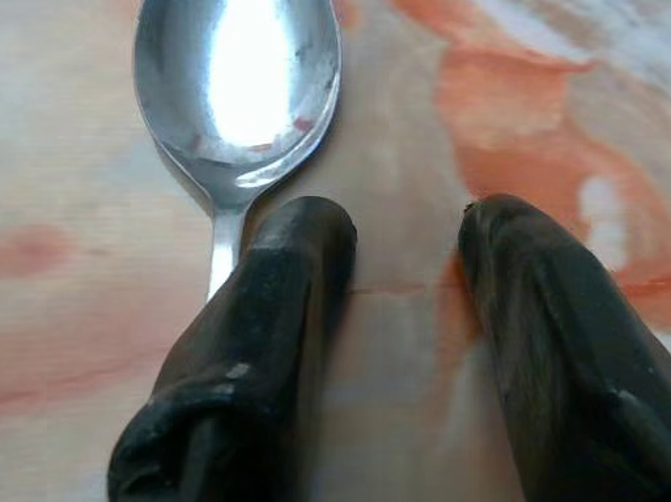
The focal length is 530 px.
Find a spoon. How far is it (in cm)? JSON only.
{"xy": [238, 42], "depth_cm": 11.4}
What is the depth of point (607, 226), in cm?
12.4
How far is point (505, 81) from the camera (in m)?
0.137
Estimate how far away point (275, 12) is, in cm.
11.8
